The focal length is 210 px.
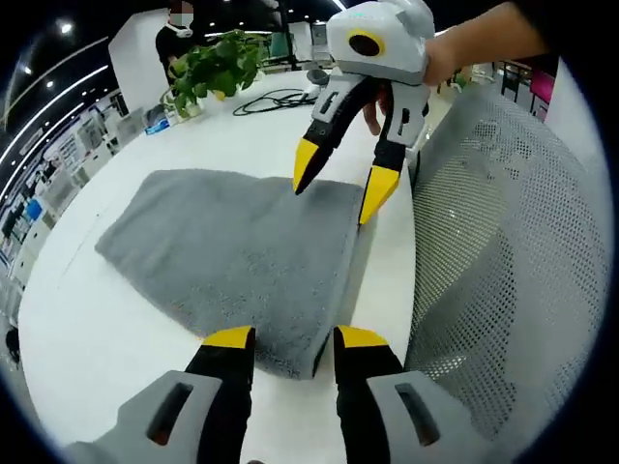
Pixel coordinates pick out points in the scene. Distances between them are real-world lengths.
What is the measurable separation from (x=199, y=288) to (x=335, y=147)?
0.582ft

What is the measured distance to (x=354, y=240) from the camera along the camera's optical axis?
0.182 meters

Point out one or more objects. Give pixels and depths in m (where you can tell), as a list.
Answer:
- potted plant (208, 68)
- black cable (276, 96)
- white worktop (145, 155): 0.468 m

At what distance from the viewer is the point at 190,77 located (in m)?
0.424

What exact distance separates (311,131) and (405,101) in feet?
0.290

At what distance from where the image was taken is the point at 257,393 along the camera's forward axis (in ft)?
0.371

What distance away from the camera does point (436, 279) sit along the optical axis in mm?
145

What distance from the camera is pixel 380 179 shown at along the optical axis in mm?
142

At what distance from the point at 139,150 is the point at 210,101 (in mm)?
320

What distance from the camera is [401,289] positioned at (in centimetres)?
15.4

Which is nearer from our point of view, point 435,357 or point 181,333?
point 435,357

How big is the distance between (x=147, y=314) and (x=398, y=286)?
0.245m

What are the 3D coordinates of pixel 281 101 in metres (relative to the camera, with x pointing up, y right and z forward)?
(0.387, -0.060, 0.499)

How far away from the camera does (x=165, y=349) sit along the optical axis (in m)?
0.134

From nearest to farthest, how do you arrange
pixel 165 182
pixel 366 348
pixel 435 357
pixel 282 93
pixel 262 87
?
pixel 366 348
pixel 435 357
pixel 165 182
pixel 282 93
pixel 262 87

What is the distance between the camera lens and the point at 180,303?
0.498 feet

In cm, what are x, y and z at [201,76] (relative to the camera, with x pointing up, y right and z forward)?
(49.7, -31.5, 43.6)

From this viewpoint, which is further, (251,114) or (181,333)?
(251,114)
